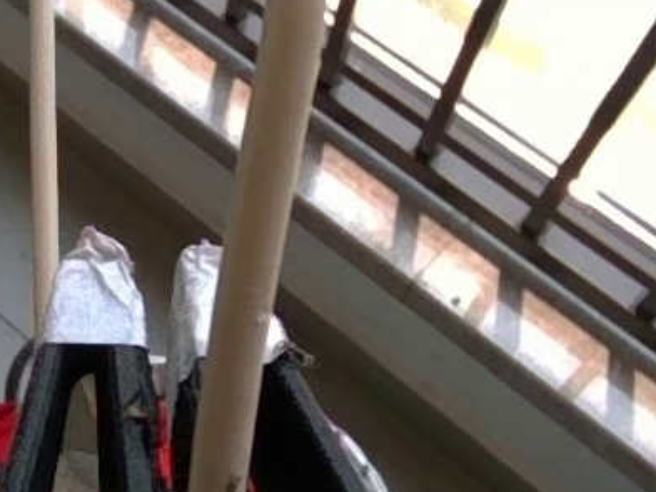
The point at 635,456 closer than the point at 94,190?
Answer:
Yes.
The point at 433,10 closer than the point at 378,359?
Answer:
Yes.
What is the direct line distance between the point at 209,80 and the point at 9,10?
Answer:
30 cm.
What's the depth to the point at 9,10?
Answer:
131 cm.
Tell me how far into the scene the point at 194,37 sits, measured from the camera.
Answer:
123 cm.
